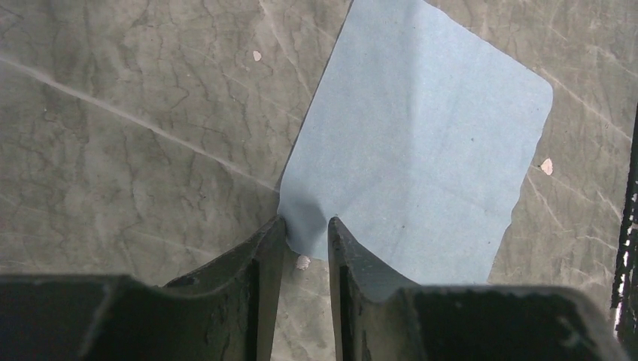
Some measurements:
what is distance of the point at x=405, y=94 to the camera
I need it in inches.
6.5 in
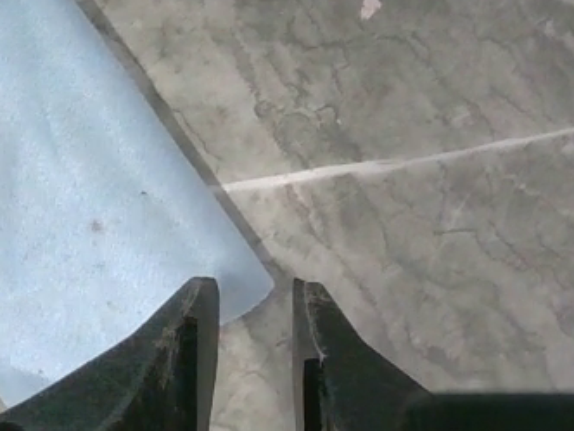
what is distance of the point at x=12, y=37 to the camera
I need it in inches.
6.0 in
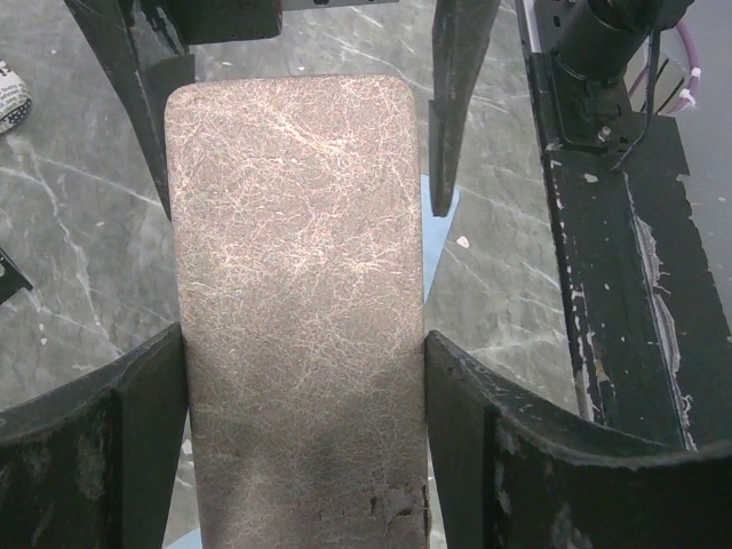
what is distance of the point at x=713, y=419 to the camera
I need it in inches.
13.7 in
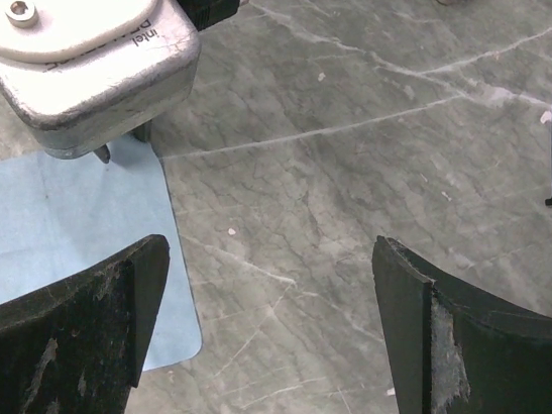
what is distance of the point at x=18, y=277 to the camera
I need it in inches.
10.1 in
